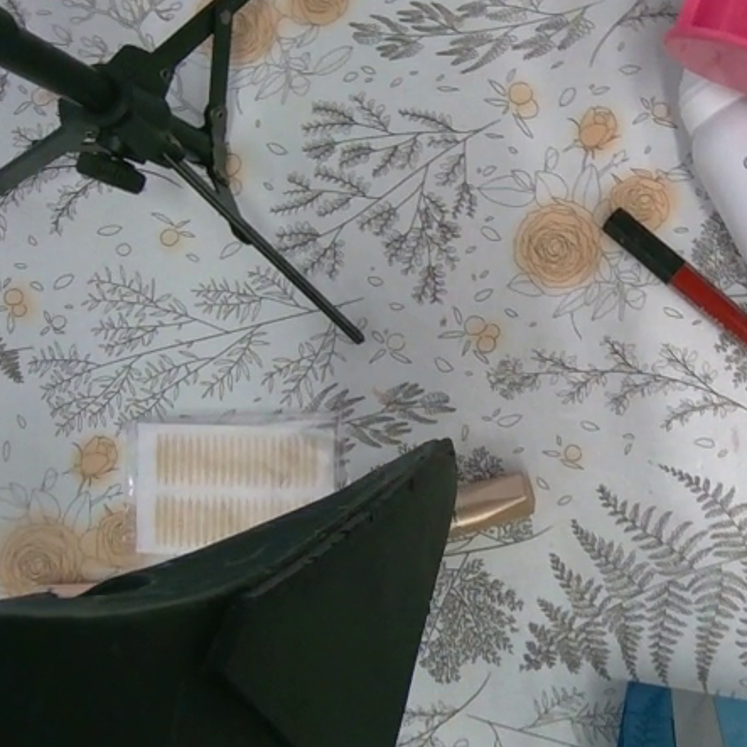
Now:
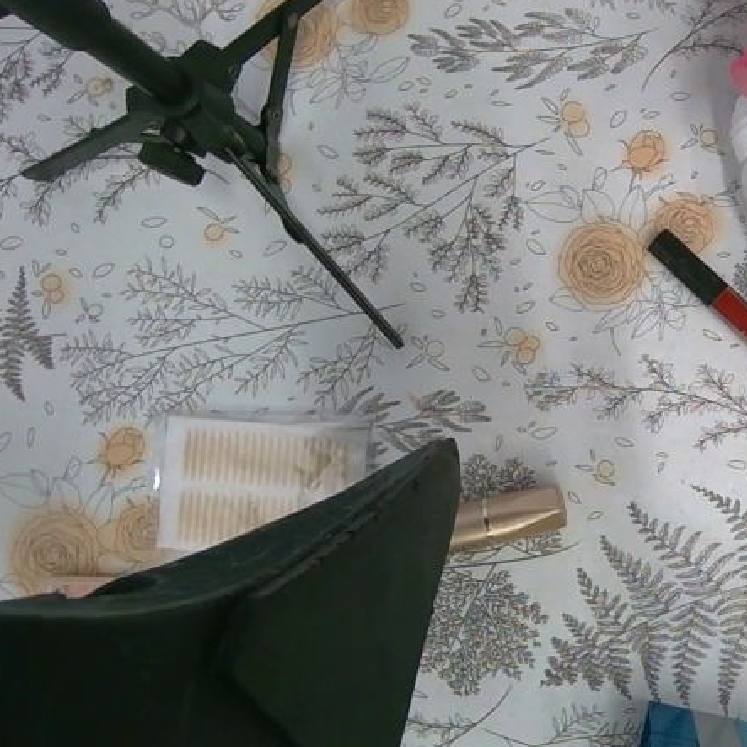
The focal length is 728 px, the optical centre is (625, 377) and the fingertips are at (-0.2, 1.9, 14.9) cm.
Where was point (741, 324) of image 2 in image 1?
[701, 300]
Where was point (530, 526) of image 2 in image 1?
[500, 514]
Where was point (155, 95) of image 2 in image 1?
[84, 105]
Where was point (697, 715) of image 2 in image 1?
[676, 693]
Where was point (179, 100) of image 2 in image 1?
[108, 108]
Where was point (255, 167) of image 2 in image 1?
[202, 170]
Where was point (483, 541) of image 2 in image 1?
[455, 531]
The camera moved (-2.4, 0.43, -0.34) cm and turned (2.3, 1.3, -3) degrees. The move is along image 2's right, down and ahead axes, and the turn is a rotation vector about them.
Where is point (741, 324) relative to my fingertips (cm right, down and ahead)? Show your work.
Match in image 1: (701, 300)
Lens distortion: small
Without the rotation = (701, 300) rotated by (-2.3, -1.3, 3) degrees = (687, 333)
Shift in x = 687 - 741 = -54 px
Pixels from centre = 687 - 625 = 62 px
Depth = (focal length × move right - pixels from centre × move ahead) / shift = (728 × (-2.4) - 62 × (-0.34)) / (-54) = (-1747.2 - (-21.08)) / (-54) = -1726.12 / (-54) = 32.0 cm
Right of the camera = (x - centre x) × depth / focal length = (741 - 625) × 32.0 / 728 = 5.1 cm
Down from the camera = (y - centre y) × depth / focal length = (324 - 377) × 32.0 / 728 = -2.3 cm
From the fingertips = (right, down, depth) - fingertips = (5.1, -2.3, 32.0) - (-0.2, 1.9, 14.9) = (5.3, -4.2, 17.1) cm
Between the fingers? no
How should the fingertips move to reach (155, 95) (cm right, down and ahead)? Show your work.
Match in image 1: (84, 105)
Lens distortion: small
Without the rotation = (84, 105) rotated by (-2.3, -1.3, 3) degrees = (81, 105)
Shift in x = 81 - 155 = -74 px
Pixels from centre = 81 - 625 = -544 px
Depth = (focal length × move right - pixels from centre × move ahead) / shift = (728 × (-2.4) - (-544) × (-0.34)) / (-74) = (-1747.2 - 184.96) / (-74) = -1932.16 / (-74) = 26.1 cm
Right of the camera ≈ -17.1 cm
Down from the camera ≈ -10.3 cm
From the fingertips = (right, down, depth) - fingertips = (-17.1, -10.3, 26.1) - (-0.2, 1.9, 14.9) = (-16.9, -12.2, 11.2) cm
Between the fingers? no
